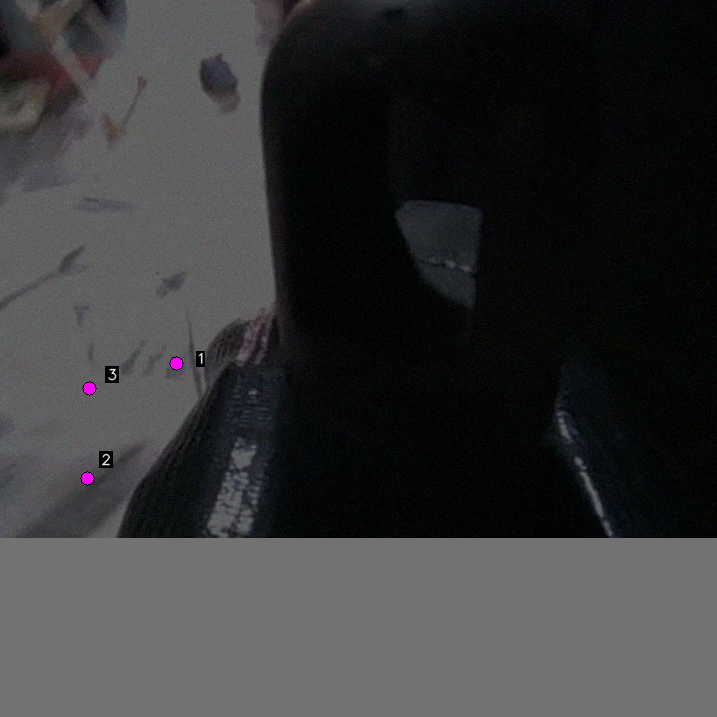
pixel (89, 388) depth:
122 cm
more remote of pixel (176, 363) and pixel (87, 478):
pixel (176, 363)
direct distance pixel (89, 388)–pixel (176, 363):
15 cm
